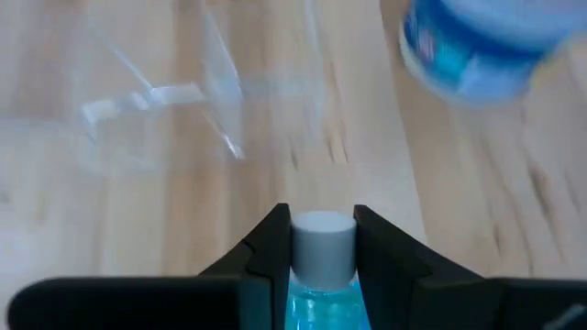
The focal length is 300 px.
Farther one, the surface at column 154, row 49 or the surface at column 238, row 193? surface at column 154, row 49
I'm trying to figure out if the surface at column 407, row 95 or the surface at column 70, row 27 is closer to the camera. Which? surface at column 407, row 95
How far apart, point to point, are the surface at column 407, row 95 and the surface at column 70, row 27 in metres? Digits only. 0.297
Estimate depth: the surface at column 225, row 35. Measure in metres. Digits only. 0.252
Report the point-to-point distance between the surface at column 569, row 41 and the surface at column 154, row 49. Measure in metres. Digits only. 0.335
